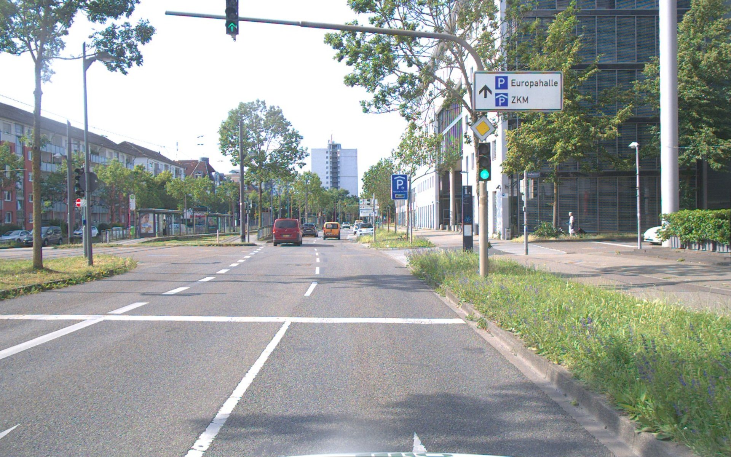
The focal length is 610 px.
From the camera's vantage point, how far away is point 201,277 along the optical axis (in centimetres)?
1749

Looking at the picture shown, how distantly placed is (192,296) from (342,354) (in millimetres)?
6436

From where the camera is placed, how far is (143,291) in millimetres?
13849

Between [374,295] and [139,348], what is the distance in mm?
6479

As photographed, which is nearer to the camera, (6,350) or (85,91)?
(6,350)

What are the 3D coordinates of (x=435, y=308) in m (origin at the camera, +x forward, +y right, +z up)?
(11.34, 1.18, -1.47)

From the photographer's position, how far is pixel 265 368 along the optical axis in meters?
6.53

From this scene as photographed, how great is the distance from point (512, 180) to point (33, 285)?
1322 inches

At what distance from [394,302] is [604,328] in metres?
5.60

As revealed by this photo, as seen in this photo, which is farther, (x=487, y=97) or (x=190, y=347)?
(x=487, y=97)

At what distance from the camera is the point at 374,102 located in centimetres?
1654

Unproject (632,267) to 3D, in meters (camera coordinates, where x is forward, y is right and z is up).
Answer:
(17.38, 7.37, -1.15)

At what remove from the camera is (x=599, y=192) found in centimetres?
4173

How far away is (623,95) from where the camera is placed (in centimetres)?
3690

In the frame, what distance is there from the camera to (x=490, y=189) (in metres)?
45.3

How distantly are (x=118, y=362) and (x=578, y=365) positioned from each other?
4867 millimetres

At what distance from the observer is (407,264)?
23276mm

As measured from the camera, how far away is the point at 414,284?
15.9m

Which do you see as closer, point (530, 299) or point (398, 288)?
point (530, 299)

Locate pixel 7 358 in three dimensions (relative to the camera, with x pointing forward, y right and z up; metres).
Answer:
(6.97, -4.13, -1.44)

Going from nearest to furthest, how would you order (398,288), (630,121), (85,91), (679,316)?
(679,316), (398,288), (85,91), (630,121)

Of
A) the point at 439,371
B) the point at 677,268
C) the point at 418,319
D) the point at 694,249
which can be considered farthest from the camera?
the point at 694,249

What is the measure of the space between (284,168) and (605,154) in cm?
2790
